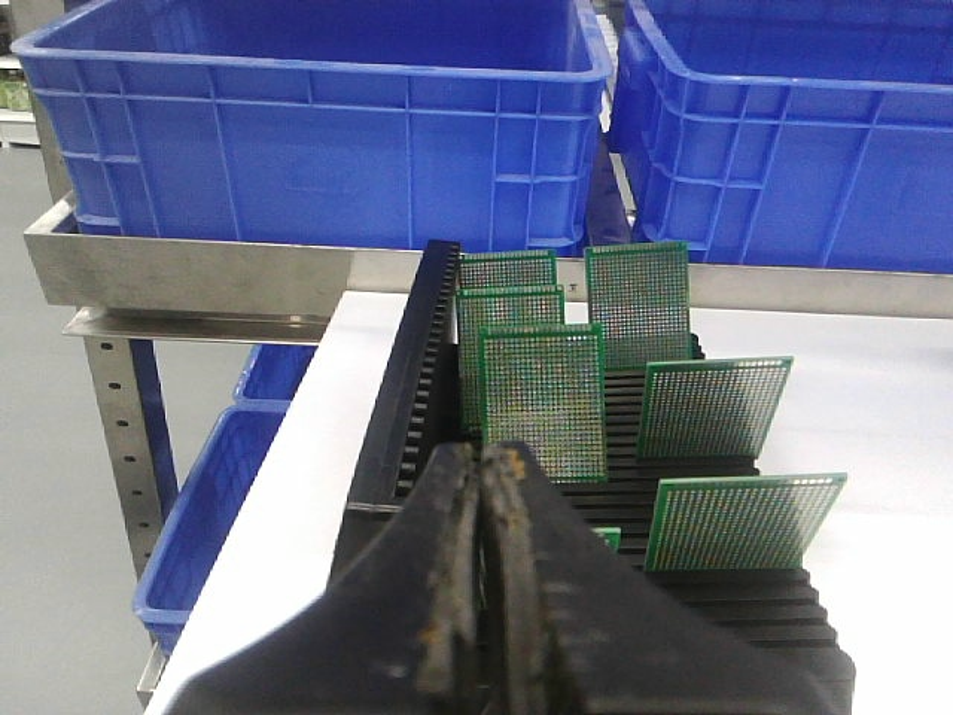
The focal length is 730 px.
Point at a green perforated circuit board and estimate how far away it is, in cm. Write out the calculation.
Pixel: (716, 522)
Endpoints: (652, 523), (823, 521)
Apparent size = √((823 - 652)² + (523 - 521)²) = 171 px
Actual size ≈ 6.4 cm
Distance = focal length × actual size / apparent size = 730 × 6.4 / 171 = 27.3 cm
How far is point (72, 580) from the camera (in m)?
1.270
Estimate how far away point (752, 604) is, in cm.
28.4
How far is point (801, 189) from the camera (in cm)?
55.3
